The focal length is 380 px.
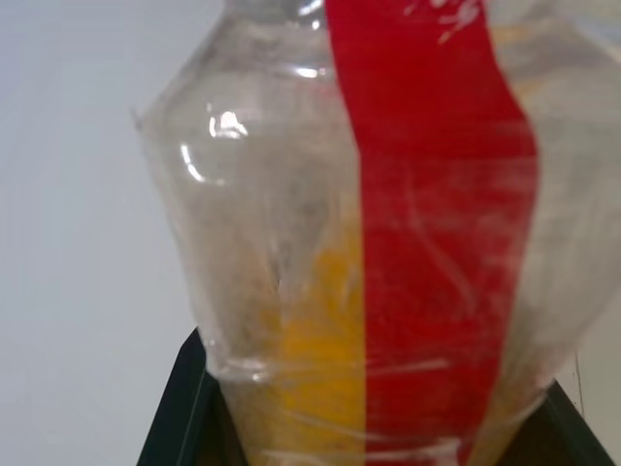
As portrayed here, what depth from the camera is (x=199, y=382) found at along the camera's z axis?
0.211 feet

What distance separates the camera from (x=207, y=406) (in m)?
0.061

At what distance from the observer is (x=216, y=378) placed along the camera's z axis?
6.6 centimetres

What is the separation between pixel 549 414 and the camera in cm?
6.5

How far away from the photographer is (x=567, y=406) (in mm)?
66

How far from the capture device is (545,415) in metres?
0.065

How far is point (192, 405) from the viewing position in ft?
0.200
